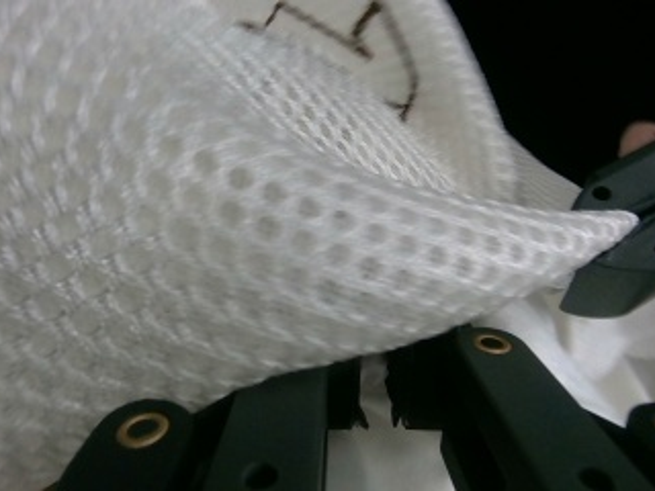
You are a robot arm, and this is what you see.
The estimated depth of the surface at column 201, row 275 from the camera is 6.4 centimeters.
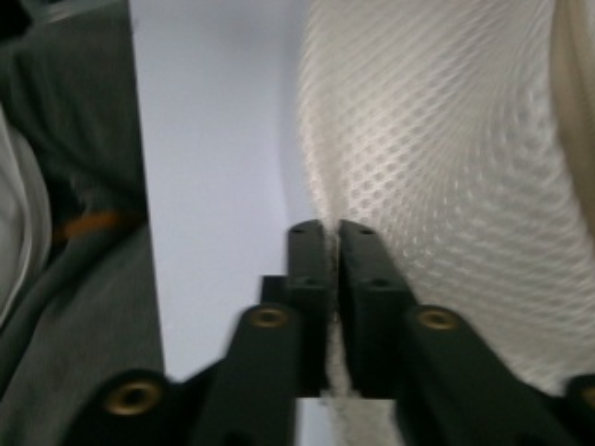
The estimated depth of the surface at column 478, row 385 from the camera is 5.4 centimeters.
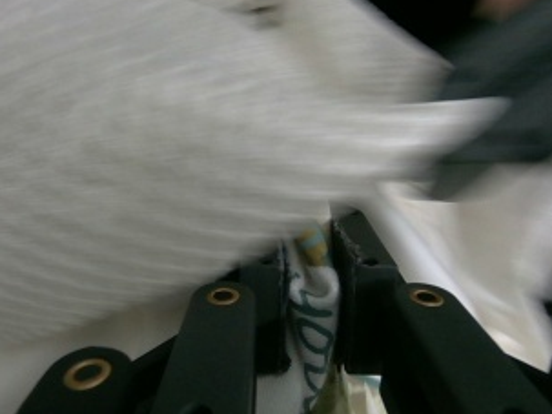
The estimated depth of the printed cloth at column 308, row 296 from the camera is 8.1 centimeters.
